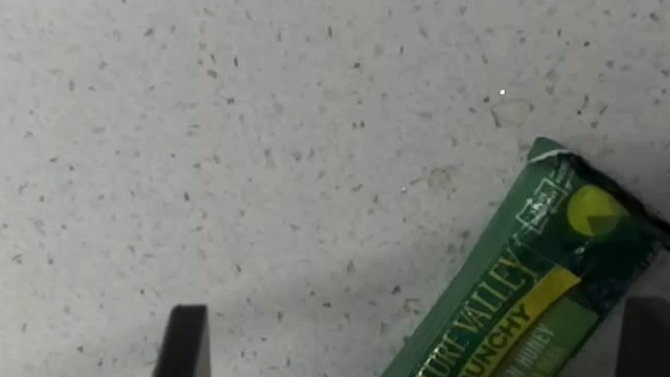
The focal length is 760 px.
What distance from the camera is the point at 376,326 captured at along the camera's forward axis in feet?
0.819

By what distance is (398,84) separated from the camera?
236 mm

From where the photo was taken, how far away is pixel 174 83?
0.788ft

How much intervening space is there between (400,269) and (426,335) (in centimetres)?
2.4

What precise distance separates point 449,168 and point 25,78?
138 millimetres

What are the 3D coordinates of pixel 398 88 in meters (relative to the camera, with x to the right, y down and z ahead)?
(0.019, -0.030, 0.236)

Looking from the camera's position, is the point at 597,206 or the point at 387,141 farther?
the point at 387,141

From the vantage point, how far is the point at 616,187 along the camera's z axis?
21.6 centimetres

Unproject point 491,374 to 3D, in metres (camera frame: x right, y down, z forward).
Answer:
(0.045, 0.054, 0.223)

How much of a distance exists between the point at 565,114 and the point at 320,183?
76 mm

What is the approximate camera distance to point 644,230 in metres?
0.214

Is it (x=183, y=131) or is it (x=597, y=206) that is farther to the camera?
(x=183, y=131)

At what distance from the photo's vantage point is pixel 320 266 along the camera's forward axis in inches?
9.74

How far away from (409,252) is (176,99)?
3.48 inches

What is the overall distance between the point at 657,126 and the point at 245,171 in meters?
0.123

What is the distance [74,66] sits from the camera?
0.792ft

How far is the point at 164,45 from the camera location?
9.37 inches

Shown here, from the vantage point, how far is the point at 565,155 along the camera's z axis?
21.6cm

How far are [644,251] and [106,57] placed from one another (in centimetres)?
16.9

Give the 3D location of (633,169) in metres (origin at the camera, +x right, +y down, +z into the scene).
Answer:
(0.088, -0.005, 0.236)
